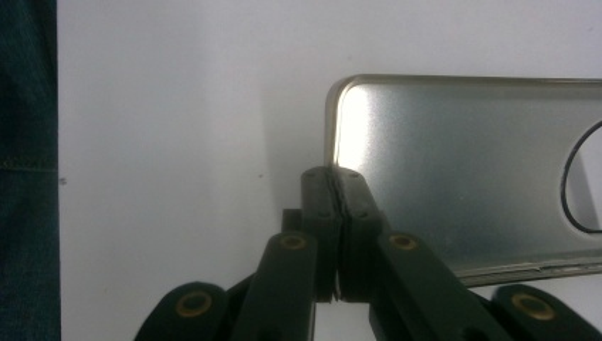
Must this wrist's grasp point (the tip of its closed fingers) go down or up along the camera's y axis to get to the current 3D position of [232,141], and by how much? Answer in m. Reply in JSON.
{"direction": "up", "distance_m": 0.020}

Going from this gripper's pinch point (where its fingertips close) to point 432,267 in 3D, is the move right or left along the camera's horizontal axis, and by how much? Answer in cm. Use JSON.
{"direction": "right", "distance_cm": 1.8}

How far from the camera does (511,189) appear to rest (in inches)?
6.14

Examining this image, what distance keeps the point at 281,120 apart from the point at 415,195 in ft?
0.242

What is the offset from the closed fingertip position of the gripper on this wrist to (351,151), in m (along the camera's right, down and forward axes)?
(0.014, -0.015, 0.028)

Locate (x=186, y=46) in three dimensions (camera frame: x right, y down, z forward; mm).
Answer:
(-57, -62, 154)

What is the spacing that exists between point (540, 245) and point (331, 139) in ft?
0.401

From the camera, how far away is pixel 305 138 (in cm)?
15.4

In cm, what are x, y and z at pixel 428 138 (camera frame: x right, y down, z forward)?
(6.1, -1.5, 14.7)

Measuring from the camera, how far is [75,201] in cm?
14.0

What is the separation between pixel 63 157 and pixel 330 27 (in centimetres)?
14.5

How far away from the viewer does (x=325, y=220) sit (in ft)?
0.255

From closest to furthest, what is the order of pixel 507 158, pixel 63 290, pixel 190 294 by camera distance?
1. pixel 190 294
2. pixel 63 290
3. pixel 507 158

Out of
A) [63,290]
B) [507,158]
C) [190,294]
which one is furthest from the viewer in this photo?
[507,158]

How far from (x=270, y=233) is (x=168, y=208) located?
0.049 metres

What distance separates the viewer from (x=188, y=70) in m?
0.152

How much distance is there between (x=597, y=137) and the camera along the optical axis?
6.50 inches

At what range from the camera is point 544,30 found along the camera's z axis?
176mm

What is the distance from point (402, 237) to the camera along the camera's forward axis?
7.3 cm

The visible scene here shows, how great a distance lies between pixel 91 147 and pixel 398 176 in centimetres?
14.4

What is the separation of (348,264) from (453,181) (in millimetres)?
96

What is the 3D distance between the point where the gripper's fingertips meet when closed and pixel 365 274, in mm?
41

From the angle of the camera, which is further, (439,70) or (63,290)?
(439,70)

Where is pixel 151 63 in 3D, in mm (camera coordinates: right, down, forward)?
(-73, -52, 151)

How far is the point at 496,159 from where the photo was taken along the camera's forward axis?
6.09 inches

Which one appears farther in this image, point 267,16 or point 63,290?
point 267,16
